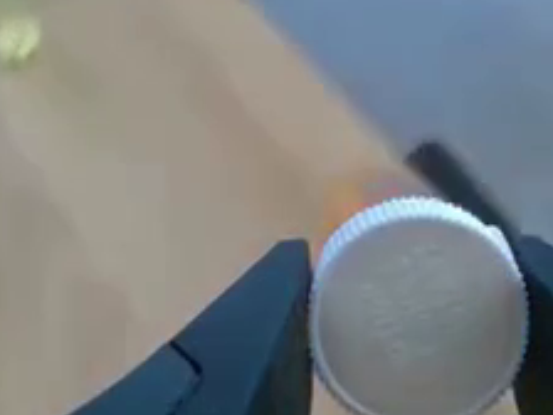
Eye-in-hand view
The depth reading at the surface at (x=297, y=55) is 14 inches.
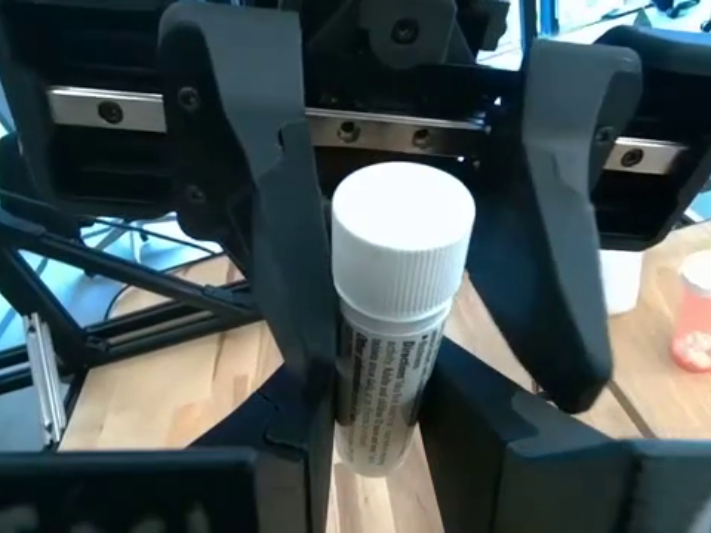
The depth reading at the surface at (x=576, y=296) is 3 inches.
